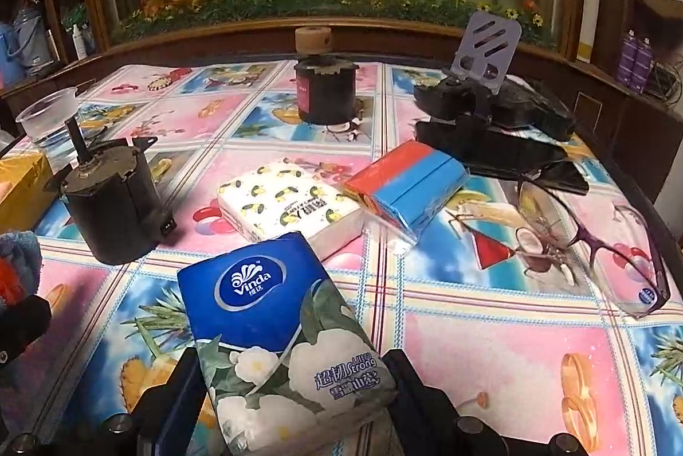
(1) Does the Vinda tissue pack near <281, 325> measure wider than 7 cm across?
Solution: No
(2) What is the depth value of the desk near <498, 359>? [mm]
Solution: Around 143 mm
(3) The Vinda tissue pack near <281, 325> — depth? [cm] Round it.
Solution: Around 11 cm
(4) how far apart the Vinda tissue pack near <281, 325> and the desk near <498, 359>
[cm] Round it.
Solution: Around 11 cm
